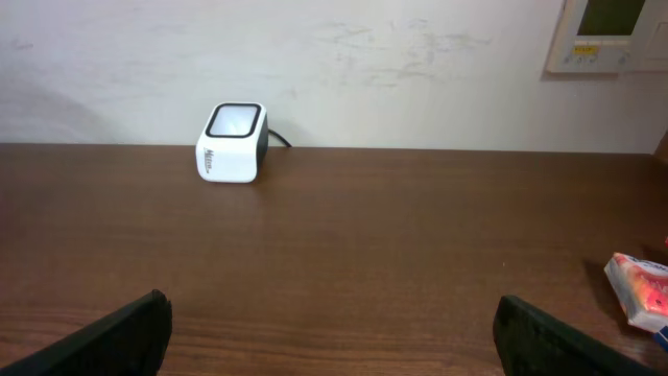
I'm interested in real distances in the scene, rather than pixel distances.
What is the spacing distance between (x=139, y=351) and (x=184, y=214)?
38.6cm

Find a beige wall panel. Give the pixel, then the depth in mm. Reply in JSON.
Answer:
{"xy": [611, 30], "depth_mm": 510}

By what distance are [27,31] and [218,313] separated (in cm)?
60.0

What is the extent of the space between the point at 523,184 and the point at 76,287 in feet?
1.904

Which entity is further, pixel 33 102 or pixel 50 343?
pixel 33 102

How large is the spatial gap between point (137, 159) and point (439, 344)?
0.555m

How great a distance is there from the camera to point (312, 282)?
0.335 metres

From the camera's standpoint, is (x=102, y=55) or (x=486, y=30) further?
(x=102, y=55)

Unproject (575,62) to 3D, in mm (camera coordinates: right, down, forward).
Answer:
(390, -199, 535)

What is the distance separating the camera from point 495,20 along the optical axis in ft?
1.700

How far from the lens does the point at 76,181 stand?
51.4 centimetres

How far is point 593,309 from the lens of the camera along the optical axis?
30.5 cm

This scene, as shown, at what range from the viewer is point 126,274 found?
344 mm

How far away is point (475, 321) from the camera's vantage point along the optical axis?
29.5 centimetres

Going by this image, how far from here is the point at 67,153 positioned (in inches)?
23.86

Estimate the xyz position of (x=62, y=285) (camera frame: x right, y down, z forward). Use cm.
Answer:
(-26.4, 9.7, 32.9)

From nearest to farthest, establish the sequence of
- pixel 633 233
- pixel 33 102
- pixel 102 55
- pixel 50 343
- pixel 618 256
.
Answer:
1. pixel 50 343
2. pixel 618 256
3. pixel 633 233
4. pixel 102 55
5. pixel 33 102

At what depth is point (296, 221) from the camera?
42.4cm
